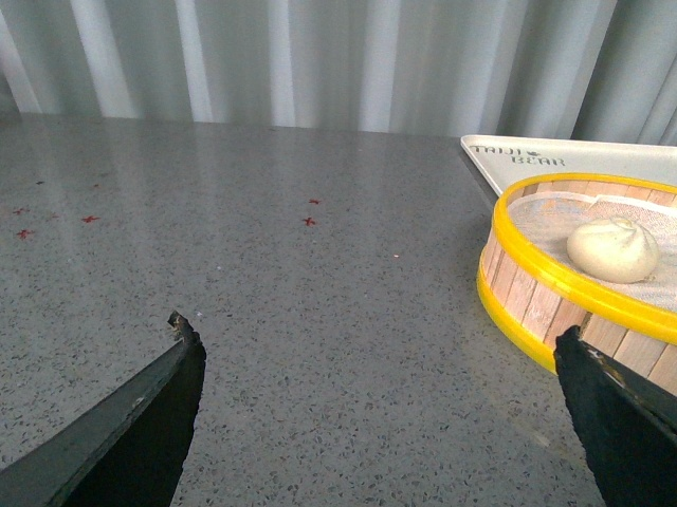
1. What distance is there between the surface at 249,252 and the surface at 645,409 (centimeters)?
32.1
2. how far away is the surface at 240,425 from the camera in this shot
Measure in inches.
8.6
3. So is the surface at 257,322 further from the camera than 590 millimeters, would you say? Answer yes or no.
No
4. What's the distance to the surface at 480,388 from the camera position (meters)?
0.246
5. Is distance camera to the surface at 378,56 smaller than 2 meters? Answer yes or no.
Yes
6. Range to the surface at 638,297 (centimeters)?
28.7
